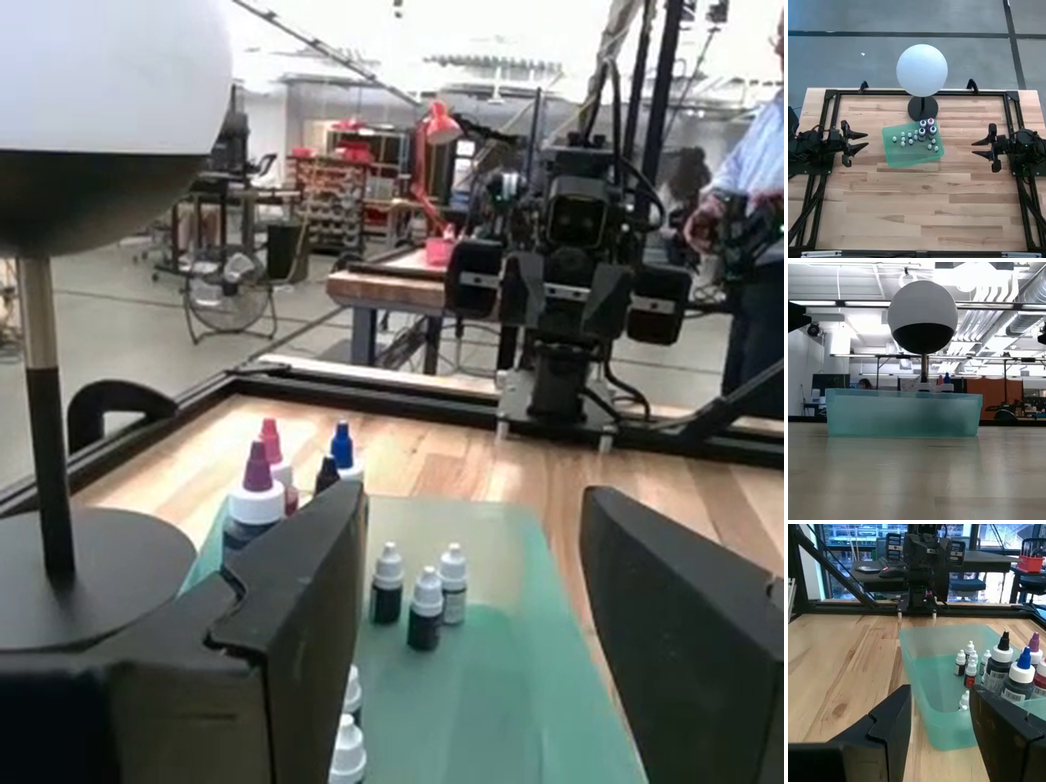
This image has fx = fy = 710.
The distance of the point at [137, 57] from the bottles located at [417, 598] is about 11.7in.
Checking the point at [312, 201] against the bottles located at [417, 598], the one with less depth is the bottles located at [417, 598].
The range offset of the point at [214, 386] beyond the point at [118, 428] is 5.6in.
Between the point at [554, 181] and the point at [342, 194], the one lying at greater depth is the point at [342, 194].
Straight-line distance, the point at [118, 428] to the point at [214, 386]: 6.2in.
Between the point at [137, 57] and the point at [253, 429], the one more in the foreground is the point at [137, 57].
